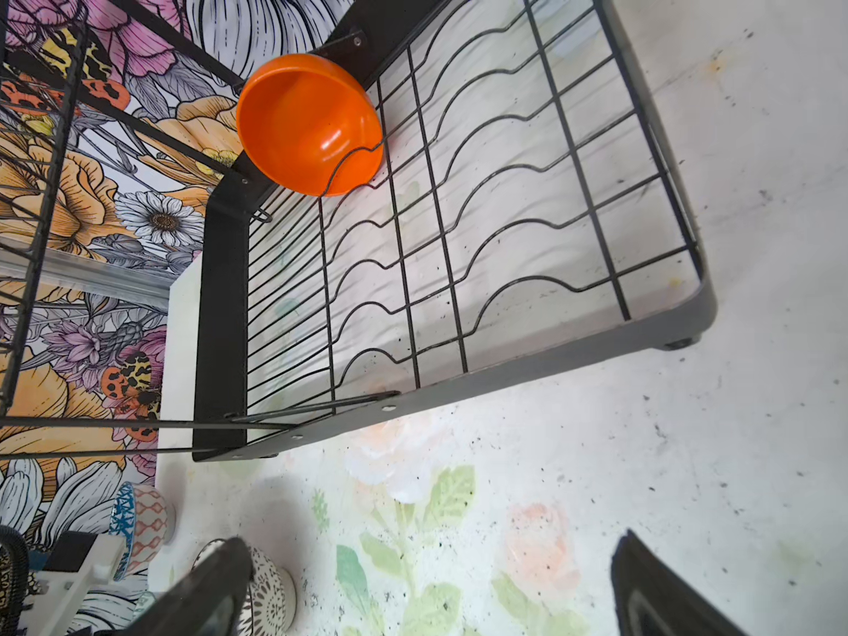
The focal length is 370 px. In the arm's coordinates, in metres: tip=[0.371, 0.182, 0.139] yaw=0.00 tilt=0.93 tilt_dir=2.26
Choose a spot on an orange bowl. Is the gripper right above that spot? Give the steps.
Orange bowl: pixel (305, 117)
Spot straight below the gripper: (584, 490)
Gap right in the picture: about -0.176 m
Gap up in the picture: about 0.263 m
Picture right, in the arm's axes = (cos(yaw), sin(yaw)) = (cos(0.00), sin(0.00)) = (1.000, 0.000)
Picture up, in the arm's axes = (-sin(yaw), cos(yaw)) = (0.000, 1.000)
Move = gap right * picture right + gap up * picture up = -0.176 * (1.000, 0.000) + 0.263 * (0.000, 1.000) = (-0.176, 0.263) m
New position = tip + move = (0.371, 0.182) + (-0.176, 0.263) = (0.195, 0.445) m
Distance to move = sqrt((-0.176)^2 + 0.263^2) = 0.316 m
Lined up (within 0.02 m)? 0.316 >= 0.02, so no
